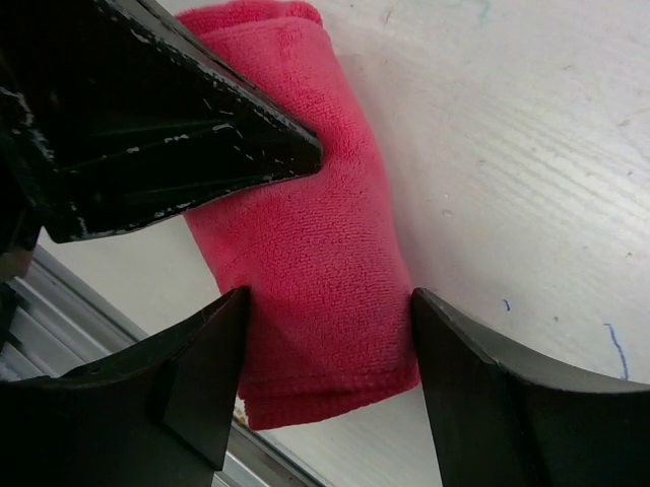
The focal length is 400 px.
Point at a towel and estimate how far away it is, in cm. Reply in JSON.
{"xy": [310, 242], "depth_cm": 13.9}
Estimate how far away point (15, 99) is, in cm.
8.4
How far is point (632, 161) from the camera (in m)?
0.150
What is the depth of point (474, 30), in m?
0.163
